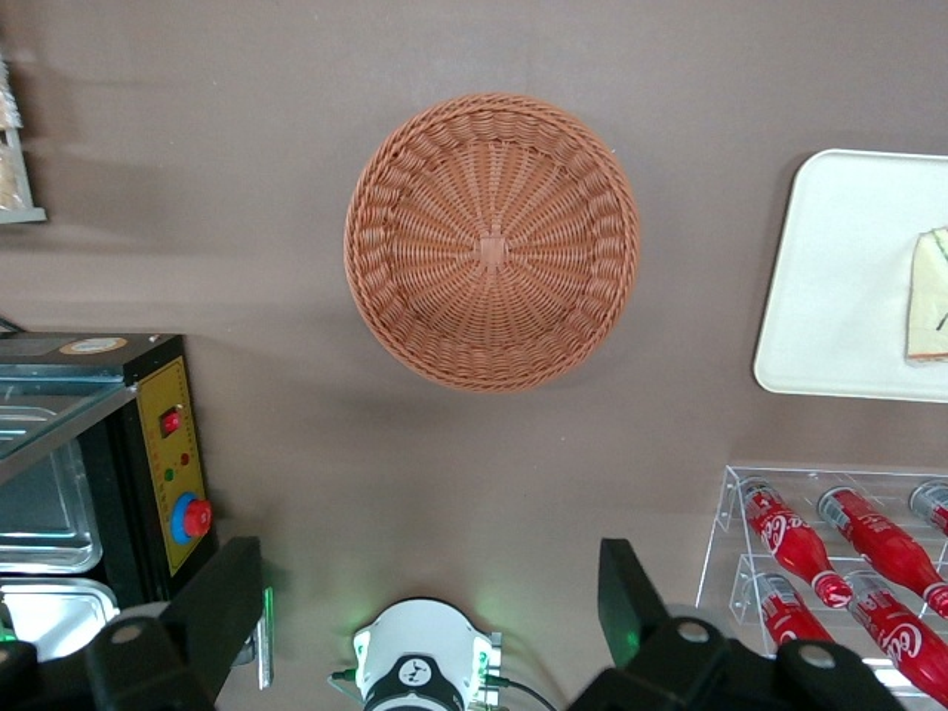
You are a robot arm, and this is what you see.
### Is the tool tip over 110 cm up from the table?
nope

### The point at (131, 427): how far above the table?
12.5 cm

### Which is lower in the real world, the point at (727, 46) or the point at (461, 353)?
the point at (727, 46)

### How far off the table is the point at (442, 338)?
2.2 cm

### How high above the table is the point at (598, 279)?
2.8 cm

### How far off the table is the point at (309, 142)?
0.0 cm

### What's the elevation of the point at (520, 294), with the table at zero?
1.6 cm

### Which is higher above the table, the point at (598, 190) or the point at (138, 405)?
the point at (138, 405)

